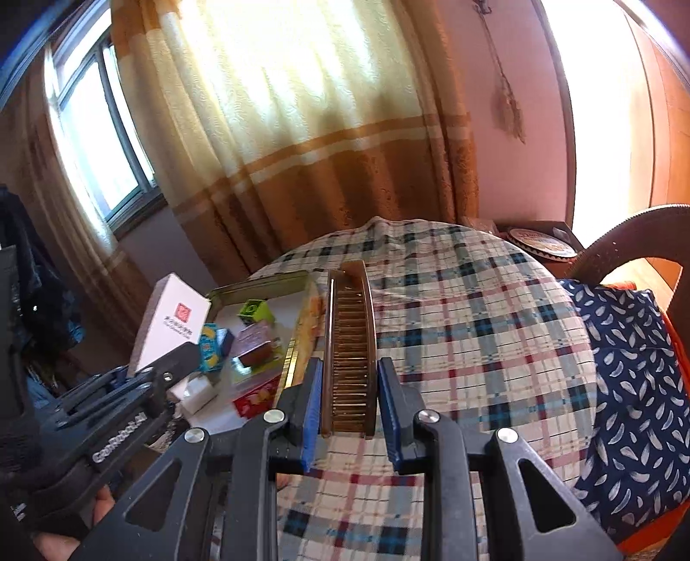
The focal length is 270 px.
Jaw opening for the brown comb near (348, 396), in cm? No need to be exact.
roughly 2cm
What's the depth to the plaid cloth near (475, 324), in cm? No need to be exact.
Its depth is about 27cm.
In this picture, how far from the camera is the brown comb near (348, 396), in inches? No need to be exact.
It's about 4in away.
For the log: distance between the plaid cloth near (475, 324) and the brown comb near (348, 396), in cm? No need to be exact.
approx 21cm
